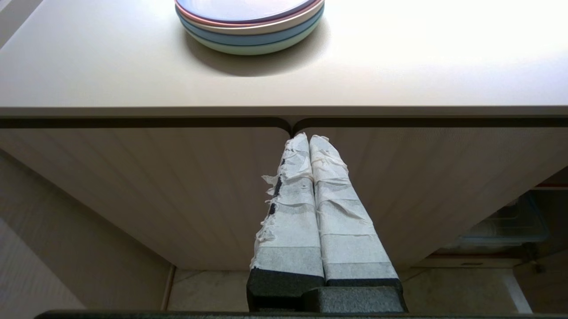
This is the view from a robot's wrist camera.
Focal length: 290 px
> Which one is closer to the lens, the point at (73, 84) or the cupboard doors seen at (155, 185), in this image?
the point at (73, 84)
